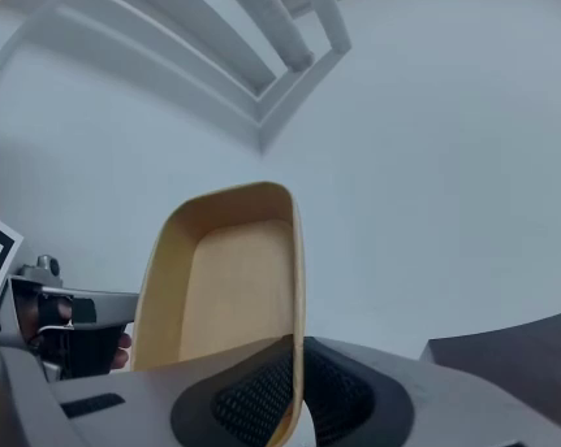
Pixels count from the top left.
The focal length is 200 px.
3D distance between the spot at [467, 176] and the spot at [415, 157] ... 21.6 cm
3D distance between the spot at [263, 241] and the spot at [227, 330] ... 7.6 cm
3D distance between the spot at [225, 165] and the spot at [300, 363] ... 81.0 cm
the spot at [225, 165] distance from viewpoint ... 79.5 cm
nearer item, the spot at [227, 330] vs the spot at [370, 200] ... The spot at [227, 330]
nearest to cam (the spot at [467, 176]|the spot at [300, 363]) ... The spot at [300, 363]
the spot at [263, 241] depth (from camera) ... 15.7 cm
